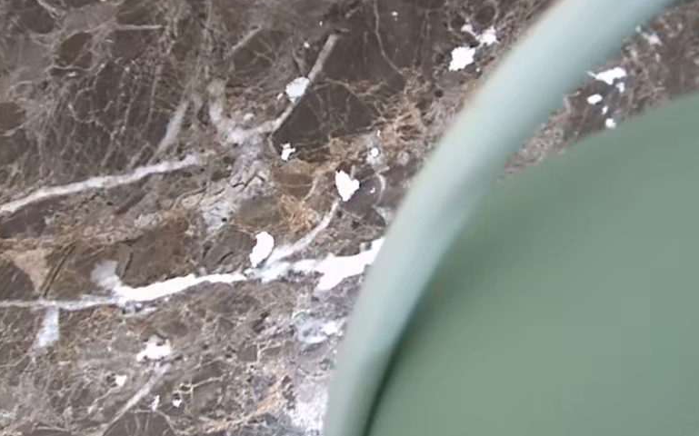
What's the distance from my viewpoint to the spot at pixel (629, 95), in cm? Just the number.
23

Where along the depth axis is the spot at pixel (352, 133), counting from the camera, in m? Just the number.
0.23

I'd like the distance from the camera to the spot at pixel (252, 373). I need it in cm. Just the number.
24

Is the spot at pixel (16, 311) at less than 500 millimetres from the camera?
yes

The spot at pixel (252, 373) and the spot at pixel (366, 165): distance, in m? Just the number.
0.08

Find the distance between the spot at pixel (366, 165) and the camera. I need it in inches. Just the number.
9

